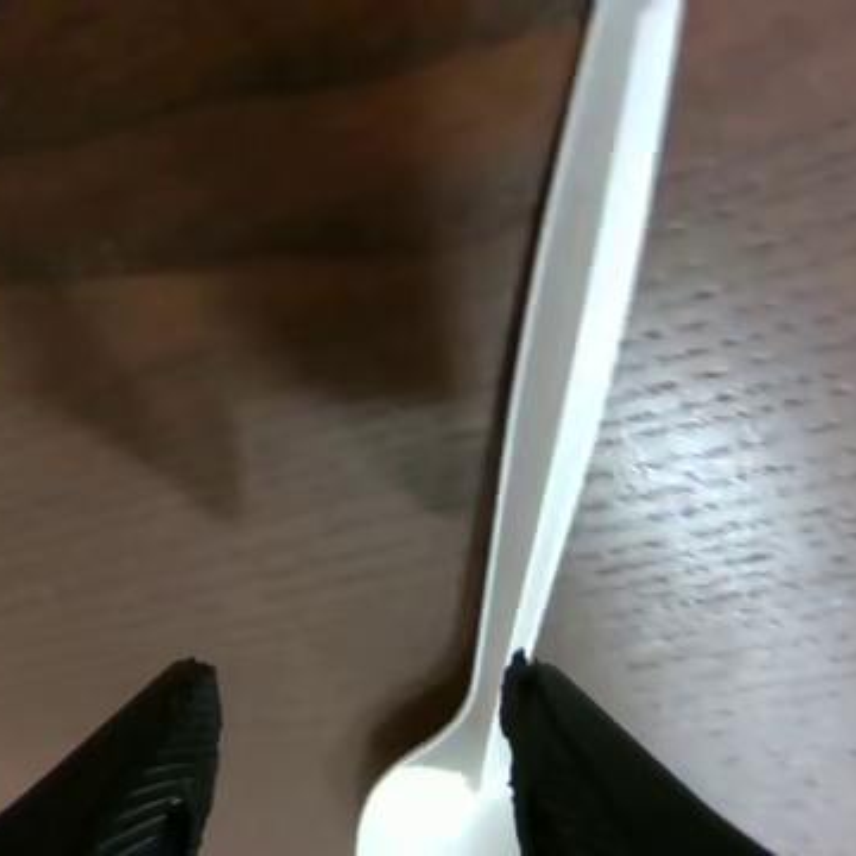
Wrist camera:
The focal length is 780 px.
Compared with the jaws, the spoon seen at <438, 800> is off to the right.
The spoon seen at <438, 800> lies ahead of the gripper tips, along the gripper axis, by 2.5 centimeters.
